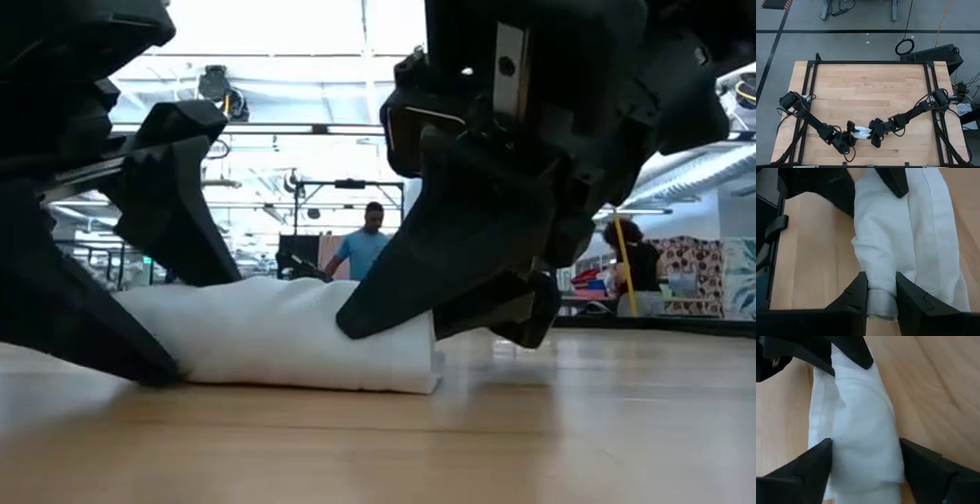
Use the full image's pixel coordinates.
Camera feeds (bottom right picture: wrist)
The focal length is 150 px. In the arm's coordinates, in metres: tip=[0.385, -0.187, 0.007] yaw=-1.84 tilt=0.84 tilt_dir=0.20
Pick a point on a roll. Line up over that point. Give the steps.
Roll: at (863, 448)
Going straight down, the gripper lands at: (865, 448)
Error right in the picture ≈ 0.002 m
Error up in the picture ≈ -0.001 m
Picture right, in the arm's axes = (cos(yaw), sin(yaw)) = (cos(-1.84), sin(-1.84)) = (-0.266, -0.964)
Picture up, in the arm's axes = (-sin(yaw), cos(yaw)) = (0.964, -0.266)
Move = error right × picture right + error up × picture up = 0.002 × (-0.266, -0.964) + (-0.001) × (0.964, -0.266) = (-0.001, -0.002) m
Target = tip + move = (0.385, -0.187) + (-0.001, -0.002) = (0.384, -0.189) m
Length of the move = √((-0.001)² + (-0.002)²) = 0.002 m
Lined up already (within 0.02 m)? 0.002 < 0.02, so yes
